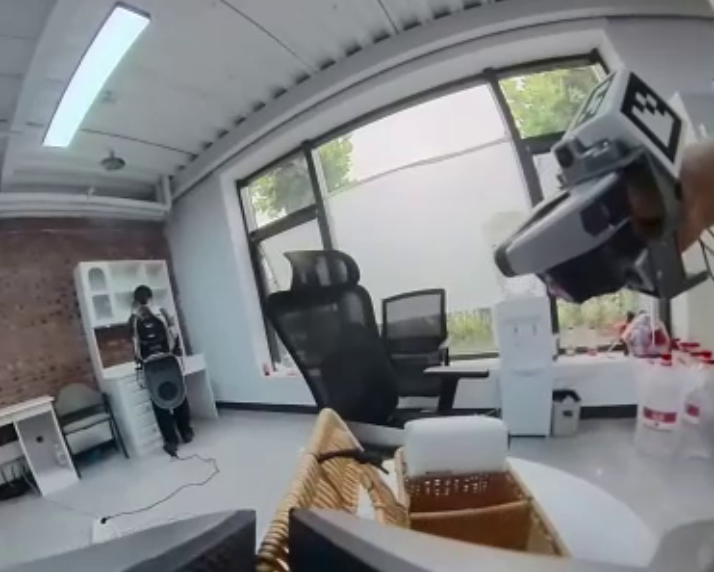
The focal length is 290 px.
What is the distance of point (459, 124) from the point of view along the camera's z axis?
2.369 meters

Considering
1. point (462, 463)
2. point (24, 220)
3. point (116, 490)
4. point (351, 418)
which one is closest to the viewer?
point (462, 463)

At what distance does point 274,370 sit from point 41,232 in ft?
9.350

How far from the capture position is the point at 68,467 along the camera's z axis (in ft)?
4.100

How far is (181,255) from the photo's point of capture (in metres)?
3.123

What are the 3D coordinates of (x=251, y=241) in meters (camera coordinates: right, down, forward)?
(-1.116, -0.517, 3.072)

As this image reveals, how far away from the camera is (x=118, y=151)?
84.34 inches

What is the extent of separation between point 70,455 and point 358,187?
3.395 m

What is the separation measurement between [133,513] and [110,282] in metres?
2.208

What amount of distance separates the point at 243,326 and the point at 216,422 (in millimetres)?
1081

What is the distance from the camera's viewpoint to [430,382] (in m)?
1.702

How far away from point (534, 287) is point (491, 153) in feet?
3.761

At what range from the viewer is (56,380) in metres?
1.634

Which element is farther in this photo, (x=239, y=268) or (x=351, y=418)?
(x=239, y=268)

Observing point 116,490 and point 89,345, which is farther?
point 89,345

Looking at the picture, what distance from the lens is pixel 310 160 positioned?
9.084ft

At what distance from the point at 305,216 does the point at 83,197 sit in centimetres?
216.3

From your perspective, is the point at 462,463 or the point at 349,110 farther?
the point at 349,110

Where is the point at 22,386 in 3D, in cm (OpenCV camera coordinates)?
(-282.9, 69.1, 132.0)

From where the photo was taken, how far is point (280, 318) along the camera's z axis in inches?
34.55

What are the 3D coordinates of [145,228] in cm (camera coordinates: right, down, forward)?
(-248.1, -84.9, 298.5)

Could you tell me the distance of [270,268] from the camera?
3.078m

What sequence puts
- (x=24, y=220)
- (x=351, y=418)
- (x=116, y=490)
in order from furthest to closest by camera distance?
(x=24, y=220) > (x=116, y=490) > (x=351, y=418)
